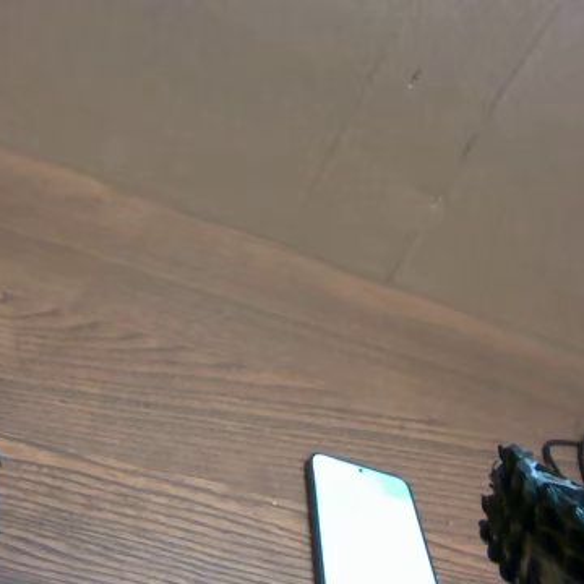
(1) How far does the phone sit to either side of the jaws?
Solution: 7.3 cm right
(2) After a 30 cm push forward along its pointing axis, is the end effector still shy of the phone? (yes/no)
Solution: No
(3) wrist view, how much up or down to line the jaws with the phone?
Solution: 19.8 cm down
